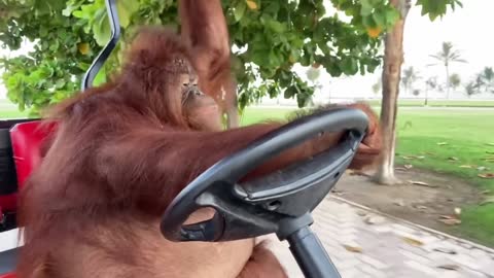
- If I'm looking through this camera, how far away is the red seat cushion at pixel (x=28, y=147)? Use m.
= 3.78
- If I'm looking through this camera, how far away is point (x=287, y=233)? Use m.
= 2.28
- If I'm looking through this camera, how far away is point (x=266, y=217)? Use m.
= 2.26
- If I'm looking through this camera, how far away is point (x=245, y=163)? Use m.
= 2.19
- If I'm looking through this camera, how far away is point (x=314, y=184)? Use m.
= 2.26
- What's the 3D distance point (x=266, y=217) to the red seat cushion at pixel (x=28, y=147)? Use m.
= 1.87
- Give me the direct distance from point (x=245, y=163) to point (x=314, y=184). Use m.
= 0.21
